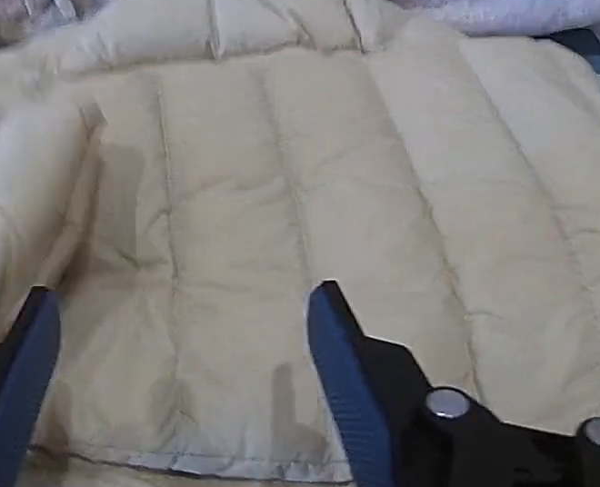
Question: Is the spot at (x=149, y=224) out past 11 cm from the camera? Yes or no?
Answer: Yes

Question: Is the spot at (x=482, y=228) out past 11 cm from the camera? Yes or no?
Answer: Yes

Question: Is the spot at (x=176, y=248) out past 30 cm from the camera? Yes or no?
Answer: No

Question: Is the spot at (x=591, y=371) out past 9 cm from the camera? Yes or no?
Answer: Yes

